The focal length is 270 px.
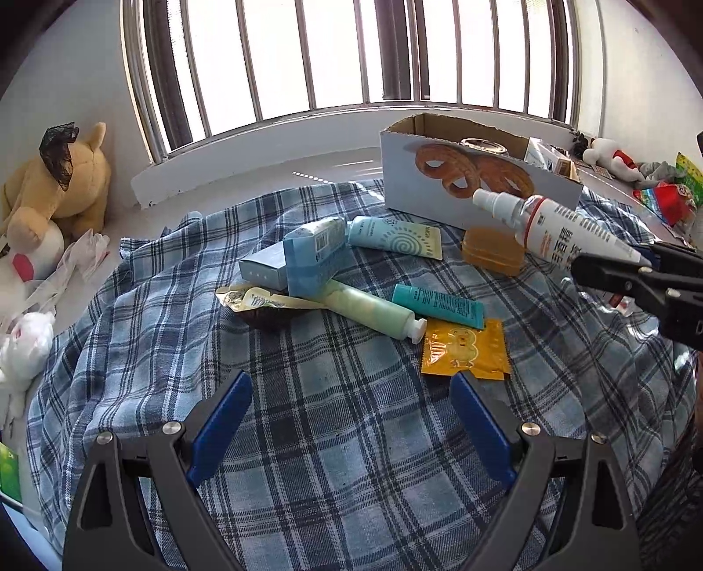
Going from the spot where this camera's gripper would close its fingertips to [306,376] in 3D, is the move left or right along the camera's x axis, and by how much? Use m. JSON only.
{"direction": "left", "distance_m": 0.029}

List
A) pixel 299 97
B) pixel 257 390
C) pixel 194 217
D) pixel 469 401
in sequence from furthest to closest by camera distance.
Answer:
pixel 299 97 → pixel 194 217 → pixel 257 390 → pixel 469 401

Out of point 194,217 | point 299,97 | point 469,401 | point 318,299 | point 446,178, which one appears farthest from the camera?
point 299,97

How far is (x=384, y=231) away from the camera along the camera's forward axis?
0.244 m

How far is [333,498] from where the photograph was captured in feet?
0.373

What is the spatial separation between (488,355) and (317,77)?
23.34 inches

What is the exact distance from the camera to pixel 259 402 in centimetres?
15.7

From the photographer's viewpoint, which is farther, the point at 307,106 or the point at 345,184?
the point at 307,106

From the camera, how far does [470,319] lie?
0.177 m

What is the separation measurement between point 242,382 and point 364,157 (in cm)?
48.4

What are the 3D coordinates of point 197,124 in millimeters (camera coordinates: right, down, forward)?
(-360, -402, 460)

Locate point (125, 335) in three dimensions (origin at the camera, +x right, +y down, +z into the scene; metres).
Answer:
(-0.219, 0.037, 0.192)

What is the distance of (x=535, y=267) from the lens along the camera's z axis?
22.0cm

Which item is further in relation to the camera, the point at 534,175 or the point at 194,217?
the point at 194,217

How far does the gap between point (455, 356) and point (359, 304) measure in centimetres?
7.3

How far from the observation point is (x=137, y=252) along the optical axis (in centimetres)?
24.9

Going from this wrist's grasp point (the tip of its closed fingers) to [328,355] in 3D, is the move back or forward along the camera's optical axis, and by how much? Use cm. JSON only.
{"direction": "forward", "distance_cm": 4.5}

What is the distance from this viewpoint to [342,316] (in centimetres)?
20.0

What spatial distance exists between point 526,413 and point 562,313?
0.101m

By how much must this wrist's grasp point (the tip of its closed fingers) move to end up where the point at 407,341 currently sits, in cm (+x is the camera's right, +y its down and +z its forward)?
(3.8, -0.5, 4.7)

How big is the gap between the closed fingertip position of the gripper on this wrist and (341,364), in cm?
4.4

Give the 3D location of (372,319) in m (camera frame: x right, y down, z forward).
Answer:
(0.014, 0.015, 0.179)

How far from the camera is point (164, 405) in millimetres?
135

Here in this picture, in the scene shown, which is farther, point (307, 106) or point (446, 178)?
point (307, 106)

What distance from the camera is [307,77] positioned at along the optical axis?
0.421 meters

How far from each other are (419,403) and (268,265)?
0.141 meters

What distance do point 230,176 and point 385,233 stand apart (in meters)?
0.428
